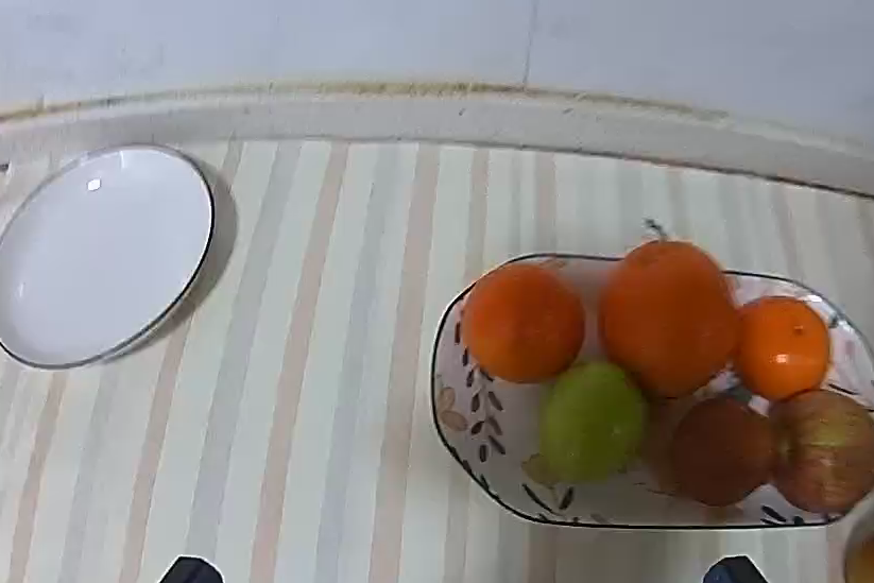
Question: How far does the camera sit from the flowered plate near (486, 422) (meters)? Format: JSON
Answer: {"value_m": 0.35}

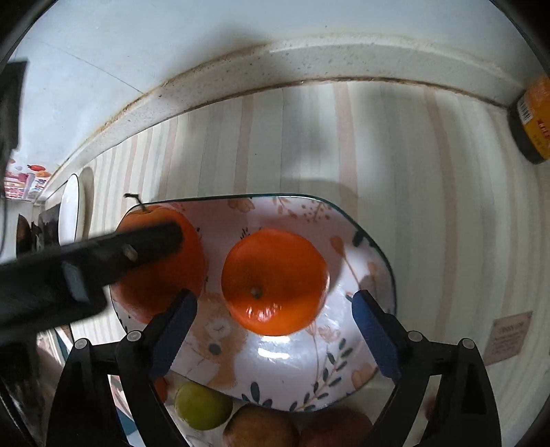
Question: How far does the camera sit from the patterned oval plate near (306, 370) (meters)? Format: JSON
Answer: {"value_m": 0.13}

